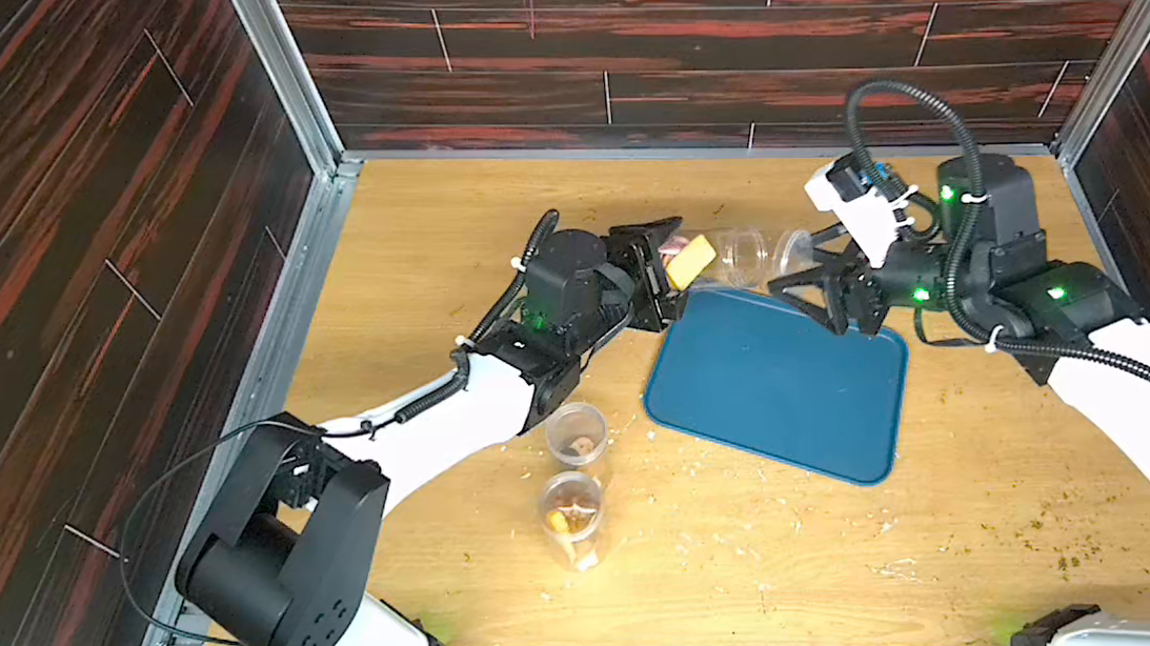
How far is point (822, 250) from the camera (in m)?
0.739
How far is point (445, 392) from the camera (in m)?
0.571
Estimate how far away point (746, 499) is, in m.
0.884
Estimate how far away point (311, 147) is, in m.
1.220
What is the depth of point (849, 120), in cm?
57.0
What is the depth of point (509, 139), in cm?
124.2
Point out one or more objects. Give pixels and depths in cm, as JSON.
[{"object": "near clear jar", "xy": [572, 505], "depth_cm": 79.1}]
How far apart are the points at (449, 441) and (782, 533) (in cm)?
46.1
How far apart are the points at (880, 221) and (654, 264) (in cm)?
22.6
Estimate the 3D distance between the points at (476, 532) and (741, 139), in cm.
69.6
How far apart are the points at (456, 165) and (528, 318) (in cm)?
61.5
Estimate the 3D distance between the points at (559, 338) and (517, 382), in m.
0.063
